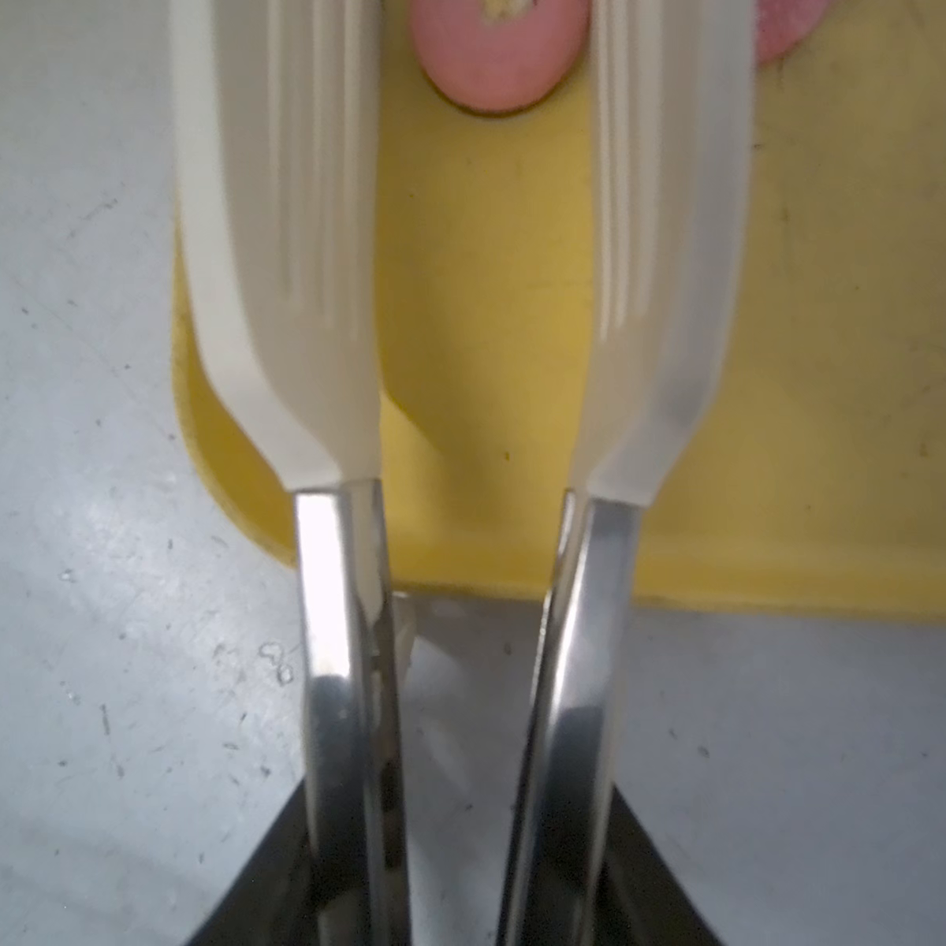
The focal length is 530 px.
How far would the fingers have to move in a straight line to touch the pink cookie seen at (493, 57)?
11.7 centimeters

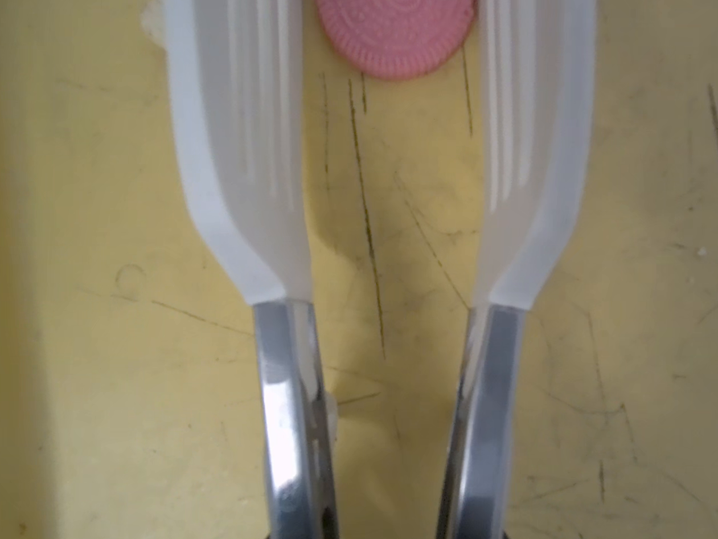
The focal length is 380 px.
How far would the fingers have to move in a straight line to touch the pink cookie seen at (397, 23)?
12.3 centimeters

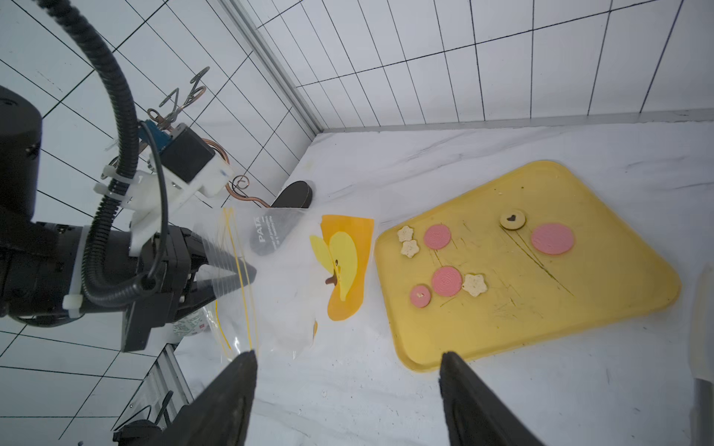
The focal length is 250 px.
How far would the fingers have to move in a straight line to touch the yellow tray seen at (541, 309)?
31.2 centimeters

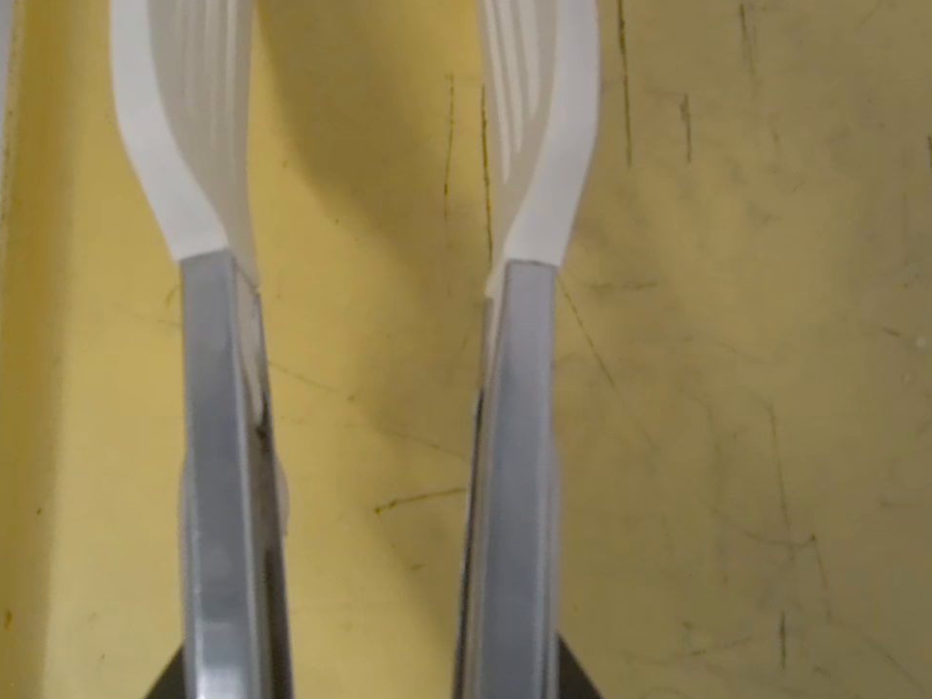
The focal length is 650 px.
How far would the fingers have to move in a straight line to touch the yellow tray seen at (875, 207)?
13.7 centimeters

